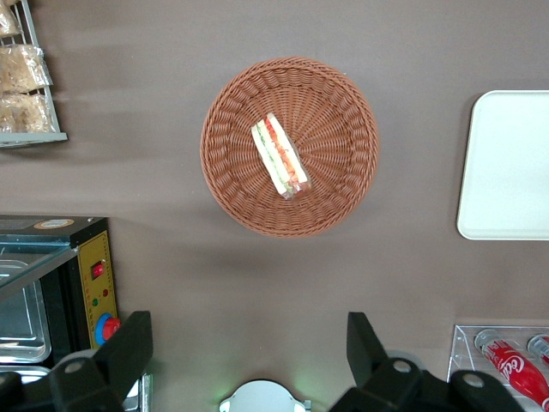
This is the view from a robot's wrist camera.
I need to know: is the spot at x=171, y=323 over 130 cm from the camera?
no
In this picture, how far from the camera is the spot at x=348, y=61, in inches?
Depth: 22.2 in.
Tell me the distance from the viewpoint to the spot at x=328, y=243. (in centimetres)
I'd estimate 64.3 cm.
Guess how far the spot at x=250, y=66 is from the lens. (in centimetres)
Depth: 57.2 cm.
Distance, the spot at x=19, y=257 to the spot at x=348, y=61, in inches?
Looks like 24.4 in.
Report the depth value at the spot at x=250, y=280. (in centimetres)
Close to 66.8 cm.
